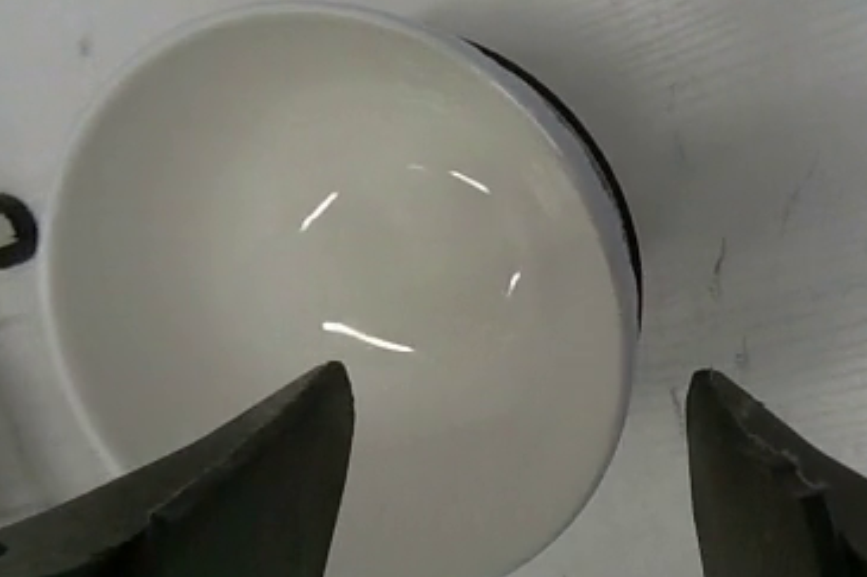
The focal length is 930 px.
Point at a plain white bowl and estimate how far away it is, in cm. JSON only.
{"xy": [279, 252], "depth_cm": 21.7}
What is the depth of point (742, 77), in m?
0.235
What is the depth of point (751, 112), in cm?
23.7
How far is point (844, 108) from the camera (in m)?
0.232
